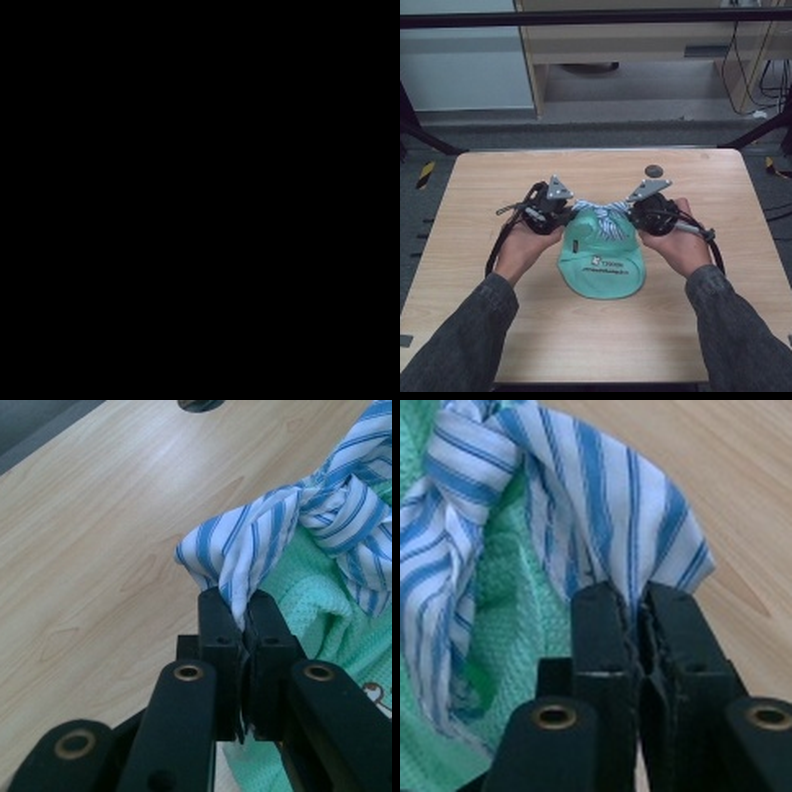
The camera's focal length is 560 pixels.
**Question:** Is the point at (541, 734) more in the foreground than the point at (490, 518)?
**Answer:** Yes

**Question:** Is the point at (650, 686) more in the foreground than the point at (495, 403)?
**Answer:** Yes

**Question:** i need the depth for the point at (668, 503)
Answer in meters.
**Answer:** 0.095 m

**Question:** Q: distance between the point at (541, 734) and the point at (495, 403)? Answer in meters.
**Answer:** 0.071 m

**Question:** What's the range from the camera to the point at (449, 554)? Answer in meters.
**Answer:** 0.105 m

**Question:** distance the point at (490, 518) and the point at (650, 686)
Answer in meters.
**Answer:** 0.049 m

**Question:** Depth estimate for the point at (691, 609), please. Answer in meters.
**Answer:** 0.092 m

